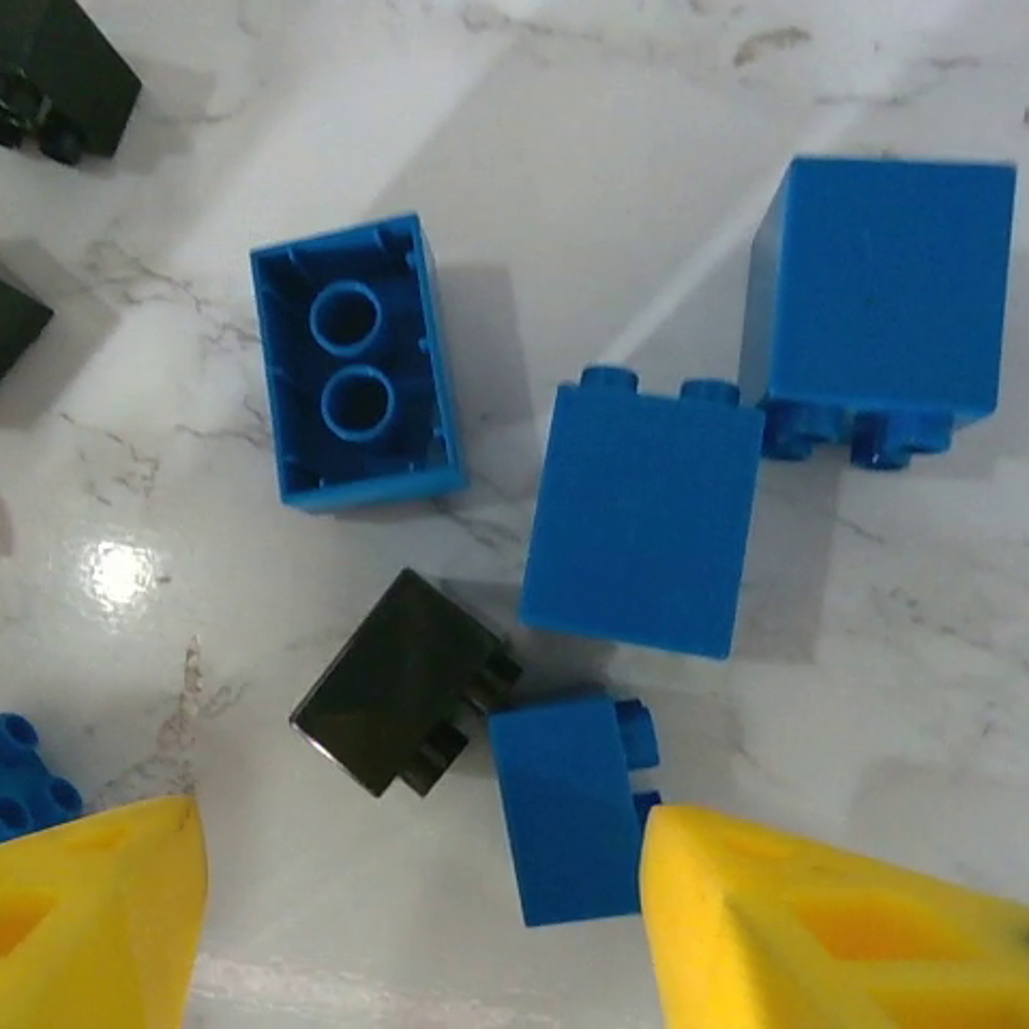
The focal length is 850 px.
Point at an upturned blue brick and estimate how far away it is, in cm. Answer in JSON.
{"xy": [356, 361], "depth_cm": 15.3}
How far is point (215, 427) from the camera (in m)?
0.18
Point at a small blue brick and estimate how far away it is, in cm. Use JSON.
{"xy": [575, 807], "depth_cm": 12.5}
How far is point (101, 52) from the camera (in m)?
0.17
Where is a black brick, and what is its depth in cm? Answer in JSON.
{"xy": [406, 708], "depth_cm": 13.0}
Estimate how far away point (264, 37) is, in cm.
18.5
